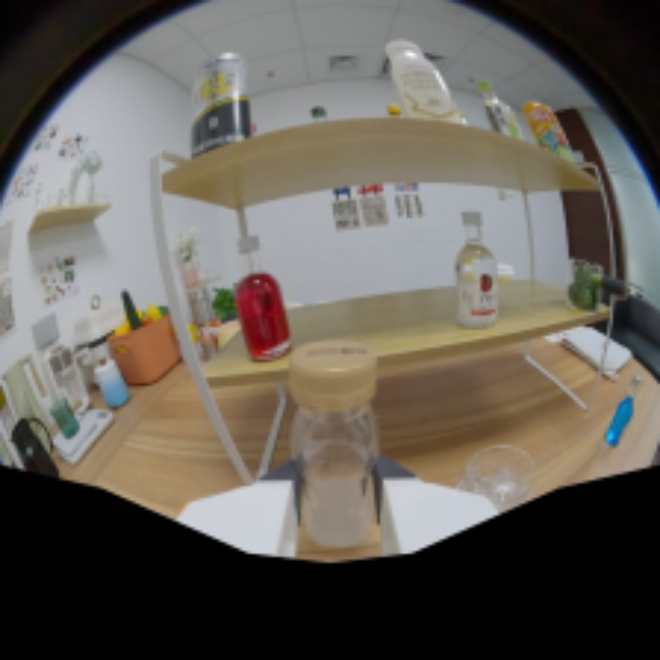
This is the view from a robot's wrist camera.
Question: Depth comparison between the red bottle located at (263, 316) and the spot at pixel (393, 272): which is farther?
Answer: spot at pixel (393, 272)

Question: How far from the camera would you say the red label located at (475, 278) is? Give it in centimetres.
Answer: 17.9

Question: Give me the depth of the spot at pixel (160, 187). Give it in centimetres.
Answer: 13.4

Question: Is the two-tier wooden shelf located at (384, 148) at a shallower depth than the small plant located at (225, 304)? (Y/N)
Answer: Y.

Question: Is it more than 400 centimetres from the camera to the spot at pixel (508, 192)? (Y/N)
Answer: N.

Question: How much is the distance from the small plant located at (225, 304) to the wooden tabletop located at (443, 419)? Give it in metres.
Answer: 1.252

